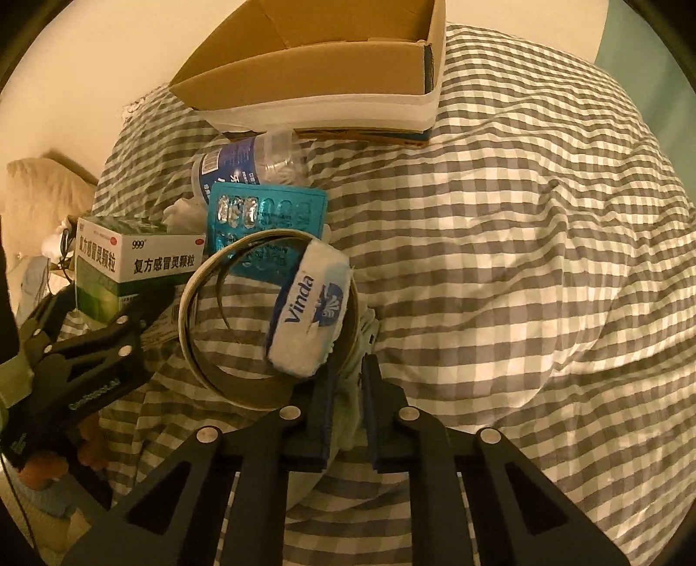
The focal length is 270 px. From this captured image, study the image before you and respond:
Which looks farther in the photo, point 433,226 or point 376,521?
point 433,226

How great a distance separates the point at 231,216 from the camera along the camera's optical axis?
0.181m

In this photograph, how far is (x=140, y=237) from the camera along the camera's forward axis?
12.0cm

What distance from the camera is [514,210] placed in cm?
16.2

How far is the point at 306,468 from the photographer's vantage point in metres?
0.064

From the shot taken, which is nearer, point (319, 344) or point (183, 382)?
point (319, 344)

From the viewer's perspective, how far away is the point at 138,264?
12.3 centimetres

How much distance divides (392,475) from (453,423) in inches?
1.55

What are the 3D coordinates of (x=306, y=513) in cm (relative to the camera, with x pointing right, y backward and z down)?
(-2.0, -9.5, 10.7)

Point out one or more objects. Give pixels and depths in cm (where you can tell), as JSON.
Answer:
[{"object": "plastic water bottle", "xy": [248, 160]}, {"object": "tape roll", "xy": [226, 330], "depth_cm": 17.2}, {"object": "Vinda tissue pack", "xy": [310, 308], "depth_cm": 9.4}, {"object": "teal blister pack", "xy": [265, 214], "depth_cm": 17.4}]

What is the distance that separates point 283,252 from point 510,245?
0.151 metres

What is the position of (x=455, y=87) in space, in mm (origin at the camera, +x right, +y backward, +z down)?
(105, -191, -200)

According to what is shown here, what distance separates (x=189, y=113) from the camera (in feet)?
0.759

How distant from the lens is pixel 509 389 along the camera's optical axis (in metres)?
0.117

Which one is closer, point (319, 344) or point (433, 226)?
point (319, 344)

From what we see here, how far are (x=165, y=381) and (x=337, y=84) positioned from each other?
0.769 feet

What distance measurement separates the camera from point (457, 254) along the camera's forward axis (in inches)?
6.26

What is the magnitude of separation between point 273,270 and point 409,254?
0.090m
